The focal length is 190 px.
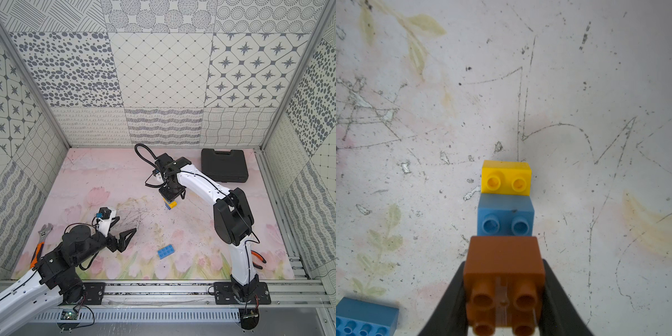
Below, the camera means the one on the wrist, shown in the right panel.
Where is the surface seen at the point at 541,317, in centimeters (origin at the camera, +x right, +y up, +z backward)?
(1.6, -6.0, -8.2)

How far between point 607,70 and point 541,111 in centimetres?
6.2

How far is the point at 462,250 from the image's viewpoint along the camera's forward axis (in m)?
0.200

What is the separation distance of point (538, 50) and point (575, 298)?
243 mm

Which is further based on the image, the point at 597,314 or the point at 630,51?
the point at 597,314

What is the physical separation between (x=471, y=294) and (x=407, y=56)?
0.166 metres

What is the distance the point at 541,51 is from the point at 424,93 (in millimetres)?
103

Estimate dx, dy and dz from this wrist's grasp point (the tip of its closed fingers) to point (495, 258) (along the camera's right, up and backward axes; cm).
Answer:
(-0.2, 1.4, 1.7)

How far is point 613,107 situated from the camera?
0.165 meters

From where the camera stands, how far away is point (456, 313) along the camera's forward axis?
0.216ft

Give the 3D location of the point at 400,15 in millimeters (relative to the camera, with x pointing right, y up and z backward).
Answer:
(-81, 111, -144)

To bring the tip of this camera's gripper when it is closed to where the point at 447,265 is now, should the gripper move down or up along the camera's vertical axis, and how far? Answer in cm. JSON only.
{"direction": "down", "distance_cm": 4.8}

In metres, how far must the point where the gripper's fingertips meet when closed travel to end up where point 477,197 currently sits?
0.095

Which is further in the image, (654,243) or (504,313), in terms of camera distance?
(654,243)

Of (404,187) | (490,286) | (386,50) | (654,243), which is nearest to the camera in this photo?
(490,286)

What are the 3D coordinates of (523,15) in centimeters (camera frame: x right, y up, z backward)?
(1.5, 11.1, -14.6)

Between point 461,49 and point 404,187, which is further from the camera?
point 404,187

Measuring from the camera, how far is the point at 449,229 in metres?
0.193

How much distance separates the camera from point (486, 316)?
0.078 meters

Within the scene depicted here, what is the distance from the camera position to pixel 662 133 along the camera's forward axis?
0.172 metres

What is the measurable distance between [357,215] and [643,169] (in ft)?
0.926

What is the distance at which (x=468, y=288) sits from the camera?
75mm

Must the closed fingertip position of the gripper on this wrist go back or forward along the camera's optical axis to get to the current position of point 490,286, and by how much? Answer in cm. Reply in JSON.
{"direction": "back", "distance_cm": 2.4}

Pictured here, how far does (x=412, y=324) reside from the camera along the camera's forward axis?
0.225 metres

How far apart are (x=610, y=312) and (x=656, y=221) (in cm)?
11.5

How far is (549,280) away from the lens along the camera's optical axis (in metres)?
0.079

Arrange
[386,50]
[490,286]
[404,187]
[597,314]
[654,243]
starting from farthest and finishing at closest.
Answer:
[597,314] → [654,243] → [404,187] → [386,50] → [490,286]
